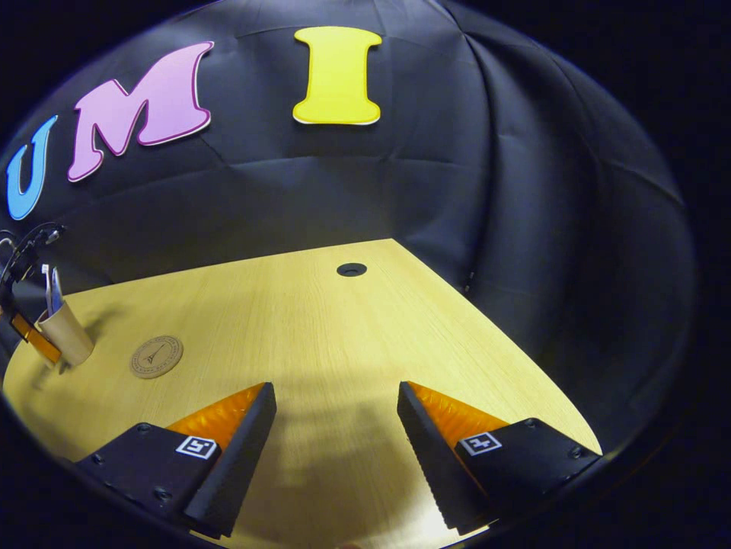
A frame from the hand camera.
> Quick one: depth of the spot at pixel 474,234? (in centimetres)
About 53.8 centimetres
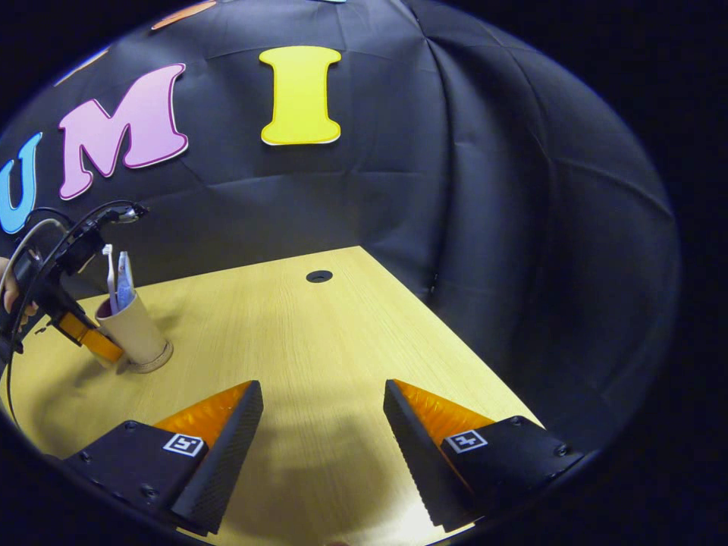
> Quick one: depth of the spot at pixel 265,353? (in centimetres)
About 27.1 centimetres
